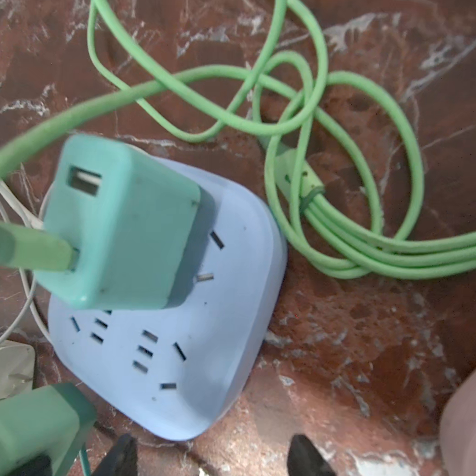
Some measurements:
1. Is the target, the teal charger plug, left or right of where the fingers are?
left
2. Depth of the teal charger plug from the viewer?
about 77 mm
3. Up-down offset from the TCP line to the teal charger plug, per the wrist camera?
64 mm up
